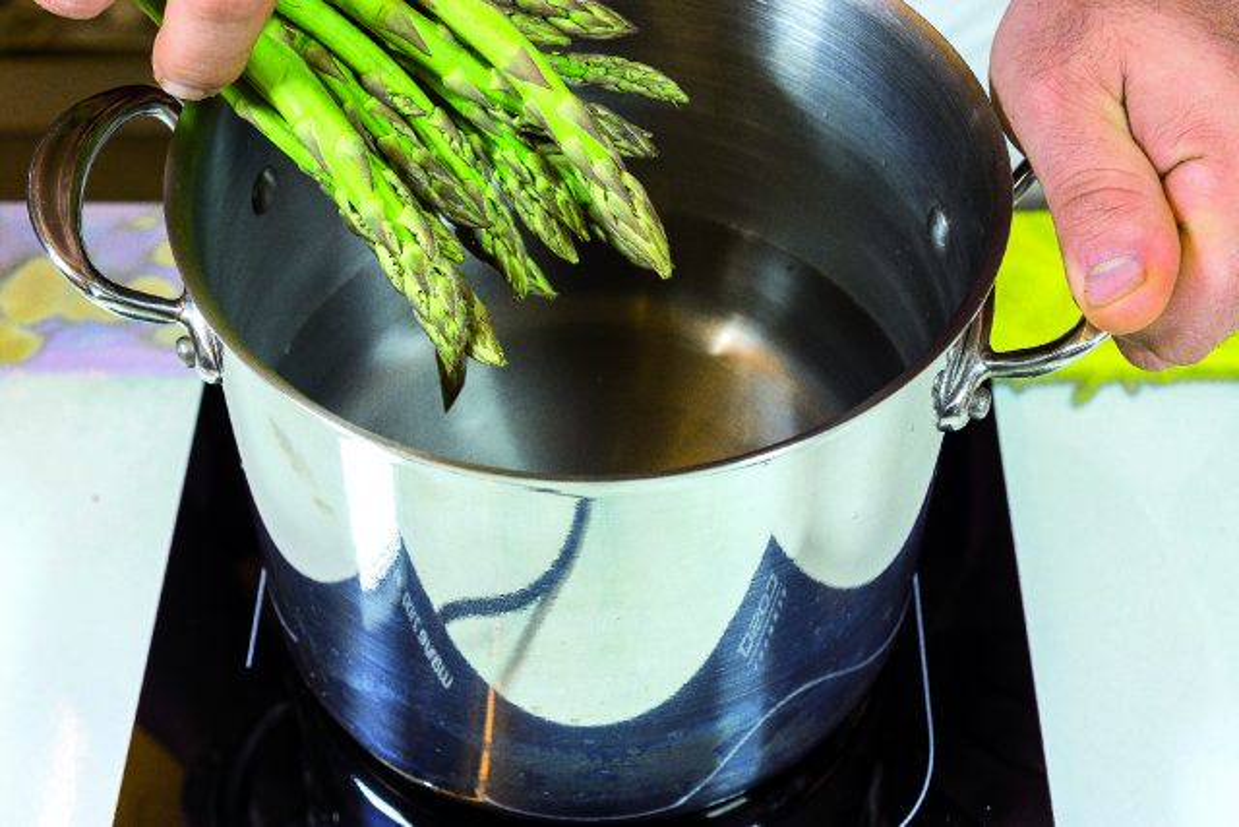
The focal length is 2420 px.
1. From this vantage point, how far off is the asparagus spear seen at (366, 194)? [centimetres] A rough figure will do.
56 centimetres
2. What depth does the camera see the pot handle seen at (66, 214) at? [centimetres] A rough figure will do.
57 centimetres
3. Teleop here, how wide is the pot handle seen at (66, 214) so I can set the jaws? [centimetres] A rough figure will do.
4 centimetres
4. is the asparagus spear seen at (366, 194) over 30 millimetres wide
No
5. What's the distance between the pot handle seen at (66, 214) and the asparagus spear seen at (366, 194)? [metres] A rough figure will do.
0.07 metres
